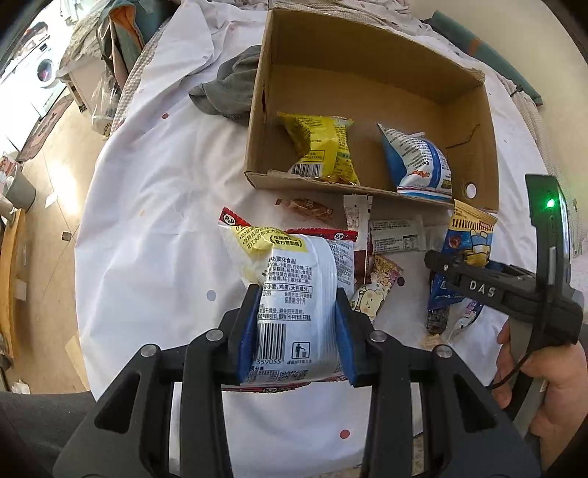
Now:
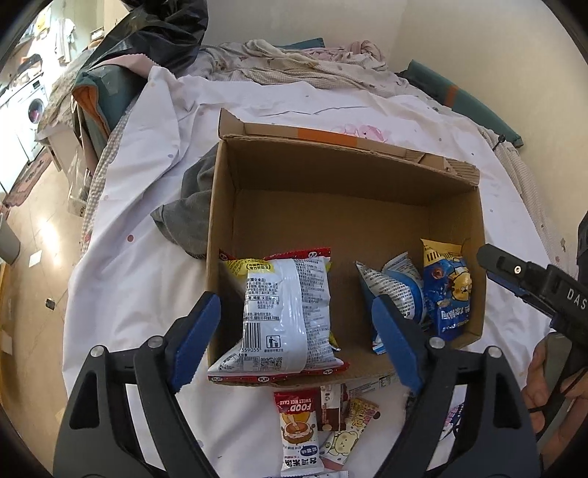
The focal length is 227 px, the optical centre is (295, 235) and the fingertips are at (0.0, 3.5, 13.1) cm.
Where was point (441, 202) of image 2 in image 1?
[454, 100]
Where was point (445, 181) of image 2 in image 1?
[456, 74]
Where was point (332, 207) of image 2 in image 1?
[356, 85]
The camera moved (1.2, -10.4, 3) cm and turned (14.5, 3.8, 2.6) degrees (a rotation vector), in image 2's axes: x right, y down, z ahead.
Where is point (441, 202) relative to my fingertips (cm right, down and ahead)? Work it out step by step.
Match in image 1: (454, 100)
Lens distortion: too large to triangulate
Depth ≈ 26.3 cm
Right of the camera ≈ 20.2 cm
Down from the camera ≈ -4.6 cm
From the fingertips = (right, down, depth) - fingertips = (20.2, -4.6, 26.3) - (0.0, 3.5, 13.1) = (20.2, -8.1, 13.2) cm
Is that point where the fingertips would close? no
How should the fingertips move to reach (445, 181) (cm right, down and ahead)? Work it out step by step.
Match in image 1: (456, 74)
Lens distortion: too large to triangulate
Depth ≈ 20.2 cm
Right of the camera ≈ 16.3 cm
Down from the camera ≈ -5.9 cm
From the fingertips = (right, down, depth) - fingertips = (16.3, -5.9, 20.2) - (0.0, 3.5, 13.1) = (16.3, -9.4, 7.1) cm
Is that point where the fingertips would close? no
